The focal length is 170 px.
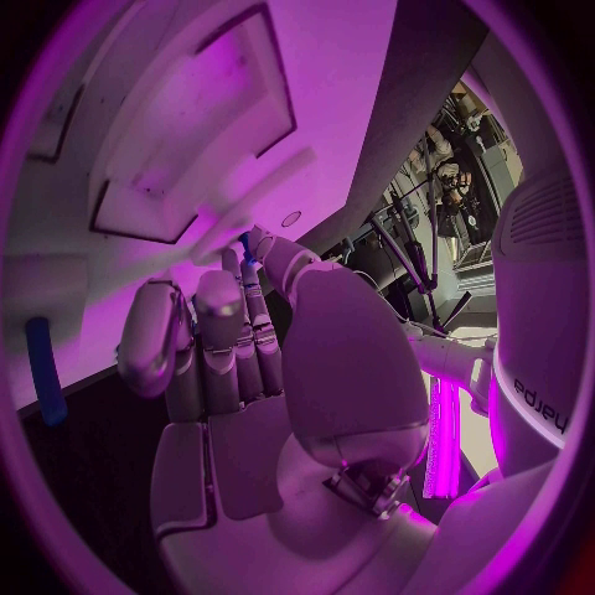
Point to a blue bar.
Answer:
(45, 373)

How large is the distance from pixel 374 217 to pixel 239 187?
2.005ft

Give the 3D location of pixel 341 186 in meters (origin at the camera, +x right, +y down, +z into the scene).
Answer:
(0.059, -0.107, 0.180)

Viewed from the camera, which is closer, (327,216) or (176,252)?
(176,252)

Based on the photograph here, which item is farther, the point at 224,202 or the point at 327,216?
the point at 327,216

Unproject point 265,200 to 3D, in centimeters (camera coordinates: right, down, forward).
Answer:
(-2.0, -5.8, 11.6)

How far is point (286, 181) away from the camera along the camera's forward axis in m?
0.111

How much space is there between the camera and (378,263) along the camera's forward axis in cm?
139.2

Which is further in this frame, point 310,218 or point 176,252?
point 310,218

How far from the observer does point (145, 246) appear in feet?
0.235

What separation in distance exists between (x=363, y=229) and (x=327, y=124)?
132.7cm

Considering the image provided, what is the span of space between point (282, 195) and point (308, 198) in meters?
0.046

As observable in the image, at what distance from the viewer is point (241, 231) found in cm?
12.8

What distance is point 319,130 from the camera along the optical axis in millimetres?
83

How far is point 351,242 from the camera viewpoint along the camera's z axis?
125.6 centimetres

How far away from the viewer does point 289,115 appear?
4.7 centimetres

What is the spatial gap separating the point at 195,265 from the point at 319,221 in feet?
0.610

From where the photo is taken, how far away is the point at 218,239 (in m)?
0.117
